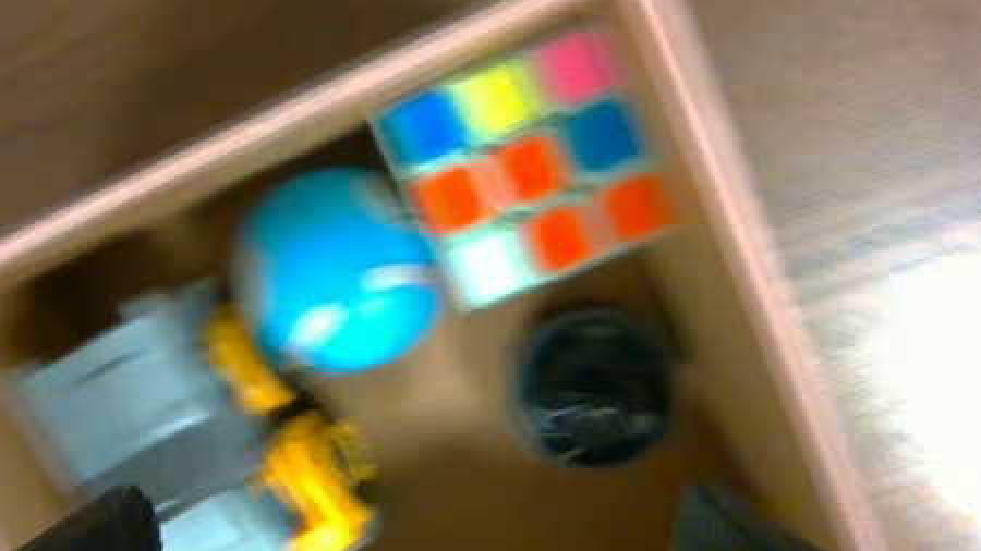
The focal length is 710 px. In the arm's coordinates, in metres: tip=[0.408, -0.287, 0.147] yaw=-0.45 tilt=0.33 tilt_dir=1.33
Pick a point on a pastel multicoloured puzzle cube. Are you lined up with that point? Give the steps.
Pastel multicoloured puzzle cube: at (517, 147)
Spot straight below the gripper: (450, 312)
Error right in the picture ~ 0.018 m
Error up in the picture ~ 0.054 m
Picture right, in the arm's axes = (cos(yaw), sin(yaw)) = (cos(-0.45), sin(-0.45)) = (0.900, -0.435)
Picture up, in the arm's axes = (-sin(yaw), cos(yaw)) = (0.435, 0.900)
Move = error right * picture right + error up * picture up = 0.018 * (0.900, -0.435) + 0.054 * (0.435, 0.900) = (0.040, 0.041) m
Goal = tip + move = (0.408, -0.287) + (0.040, 0.041) = (0.448, -0.246) m
Distance to move = sqrt(0.040**2 + 0.041**2) = 0.057 m
Lined up (within 0.02 m)? 0.057 >= 0.02, so no
